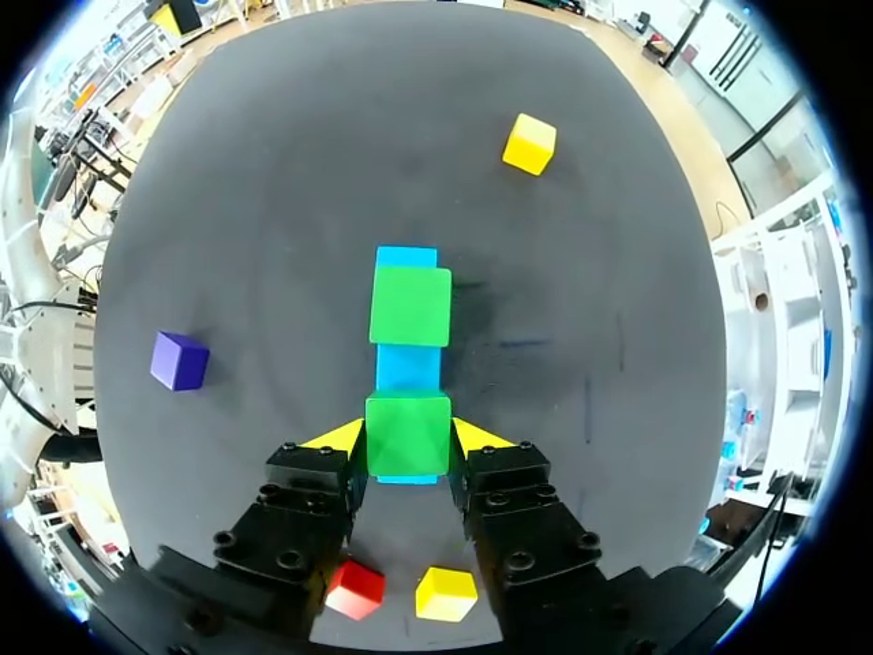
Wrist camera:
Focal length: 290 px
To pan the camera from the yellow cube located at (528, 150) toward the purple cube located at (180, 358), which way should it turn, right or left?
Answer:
left
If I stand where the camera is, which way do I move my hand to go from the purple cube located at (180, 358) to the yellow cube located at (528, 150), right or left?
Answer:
right
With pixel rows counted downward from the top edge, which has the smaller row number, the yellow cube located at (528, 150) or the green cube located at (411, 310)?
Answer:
the yellow cube
